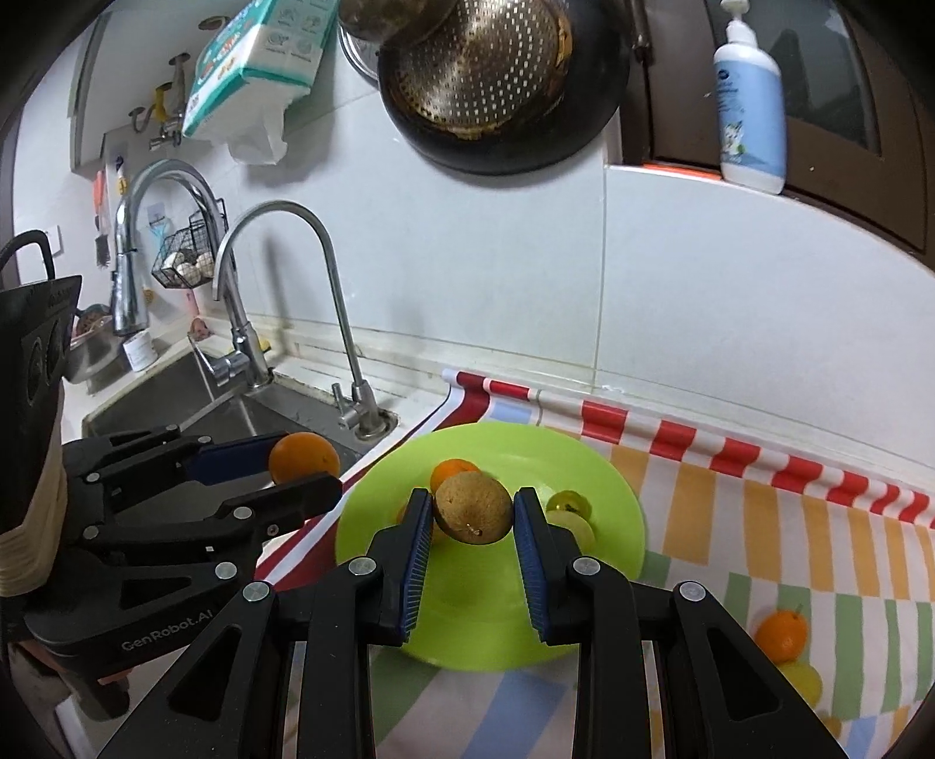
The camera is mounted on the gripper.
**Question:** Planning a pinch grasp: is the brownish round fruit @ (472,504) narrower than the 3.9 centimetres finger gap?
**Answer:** yes

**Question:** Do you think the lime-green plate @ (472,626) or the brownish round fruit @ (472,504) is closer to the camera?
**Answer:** brownish round fruit

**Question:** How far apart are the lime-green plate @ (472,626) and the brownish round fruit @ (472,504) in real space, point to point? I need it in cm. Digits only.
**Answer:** 12.5

